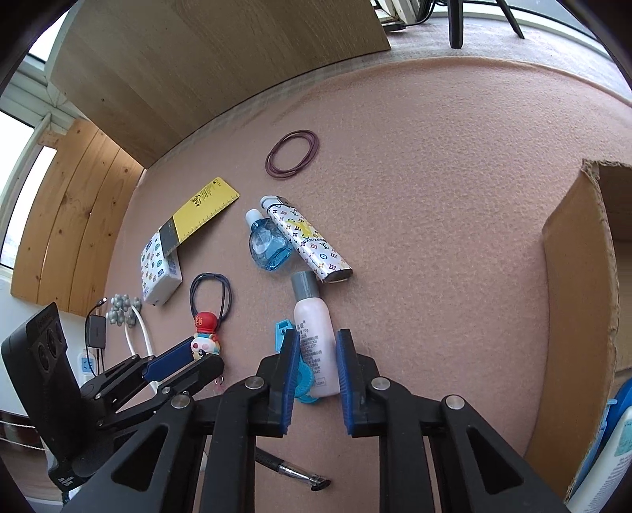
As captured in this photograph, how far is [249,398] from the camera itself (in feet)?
0.244

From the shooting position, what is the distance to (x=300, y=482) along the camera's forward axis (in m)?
0.120

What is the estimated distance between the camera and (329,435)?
0.122 m

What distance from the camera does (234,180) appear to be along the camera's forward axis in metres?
0.224

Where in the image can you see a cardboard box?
[572, 276]

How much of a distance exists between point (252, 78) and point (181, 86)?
123 mm

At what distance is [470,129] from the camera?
12.4 centimetres

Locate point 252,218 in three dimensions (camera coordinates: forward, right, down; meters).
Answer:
(0.176, -0.048, -0.041)

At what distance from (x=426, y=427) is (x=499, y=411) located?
62 millimetres

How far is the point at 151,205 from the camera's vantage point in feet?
1.093

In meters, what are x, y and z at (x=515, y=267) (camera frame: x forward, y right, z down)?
(0.098, 0.106, -0.003)

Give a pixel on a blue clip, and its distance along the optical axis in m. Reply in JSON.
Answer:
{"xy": [304, 379], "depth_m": 0.122}

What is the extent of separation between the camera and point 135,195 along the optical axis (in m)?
0.417

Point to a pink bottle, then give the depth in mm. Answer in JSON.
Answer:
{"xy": [311, 315], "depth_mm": 130}

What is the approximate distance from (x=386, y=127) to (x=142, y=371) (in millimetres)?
272

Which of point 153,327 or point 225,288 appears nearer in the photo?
point 225,288

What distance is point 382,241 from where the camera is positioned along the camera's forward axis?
138mm

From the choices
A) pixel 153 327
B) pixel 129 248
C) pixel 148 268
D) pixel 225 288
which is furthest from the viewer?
pixel 129 248

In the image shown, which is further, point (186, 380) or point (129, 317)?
point (129, 317)

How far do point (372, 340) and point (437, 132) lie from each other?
148mm
